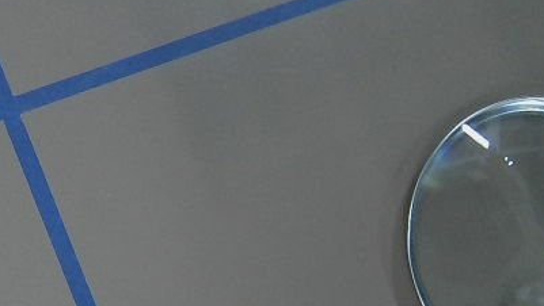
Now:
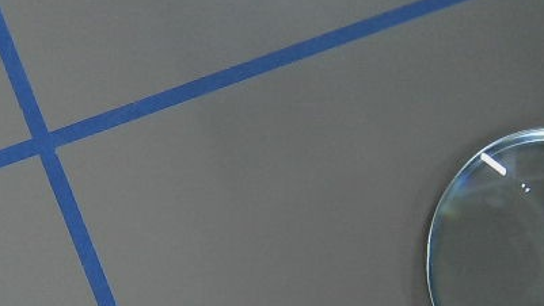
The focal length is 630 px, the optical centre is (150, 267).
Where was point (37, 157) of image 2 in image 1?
[1, 123]
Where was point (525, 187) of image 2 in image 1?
[508, 160]
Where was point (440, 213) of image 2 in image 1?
[421, 185]
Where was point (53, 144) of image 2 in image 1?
[18, 109]
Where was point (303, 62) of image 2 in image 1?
[281, 27]
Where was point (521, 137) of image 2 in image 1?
[505, 106]
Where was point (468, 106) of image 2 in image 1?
[451, 74]
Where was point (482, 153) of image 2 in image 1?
[464, 123]
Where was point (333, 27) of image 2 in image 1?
out of view
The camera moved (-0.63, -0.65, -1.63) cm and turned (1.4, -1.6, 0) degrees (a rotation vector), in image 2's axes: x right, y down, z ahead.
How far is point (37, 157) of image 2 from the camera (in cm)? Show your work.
Same point in image 1: (1, 123)
Lens distortion: small
Corrected for the turn = (1, 123) rotated by (-1.4, 1.6, 0) degrees = (20, 140)
Disparity in x = 20 - 37 = -17 px
Pixels from centre = 20 - 150 = -130 px
Depth = (focal length * move right - pixels from centre * move ahead) / disparity = (630 * (-0.63) - (-130) * (-1.63)) / (-17) = (-396.9 - 211.9) / (-17) = -608.8 / (-17) = 35.8 cm
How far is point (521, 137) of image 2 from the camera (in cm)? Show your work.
Same point in image 1: (505, 106)
Lens distortion: small
Corrected for the turn = (505, 106) rotated by (-1.4, 1.6, 0) degrees = (526, 120)
Disparity in y = 120 - 137 = -17 px
Pixels from centre = 120 - 267 = -147 px
Depth = (focal length * move down - pixels from centre * move ahead) / disparity = (630 * (-0.65) - (-147) * (-1.63)) / (-17) = (-409.5 - 239.61) / (-17) = -649.11 / (-17) = 38.2 cm
